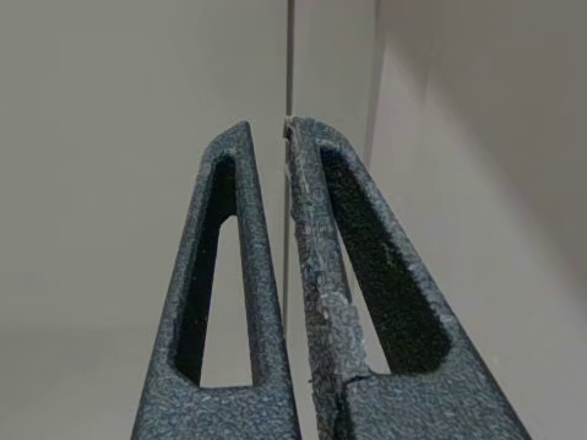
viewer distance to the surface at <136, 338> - 55.0 cm
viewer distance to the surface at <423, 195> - 41.8 cm
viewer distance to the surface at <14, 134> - 41.9 cm
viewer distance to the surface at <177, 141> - 44.8 cm
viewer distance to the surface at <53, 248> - 47.8 cm
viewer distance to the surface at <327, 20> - 42.2 cm
